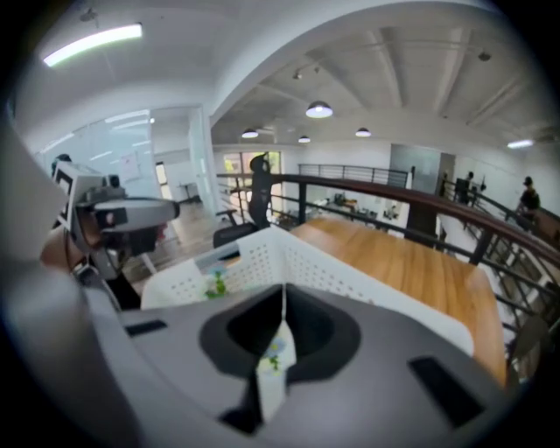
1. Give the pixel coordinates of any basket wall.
(262, 254)
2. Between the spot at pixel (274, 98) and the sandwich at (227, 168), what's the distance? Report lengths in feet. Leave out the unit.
Sandwich not visible.
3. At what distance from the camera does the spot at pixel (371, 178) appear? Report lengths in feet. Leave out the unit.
17.9
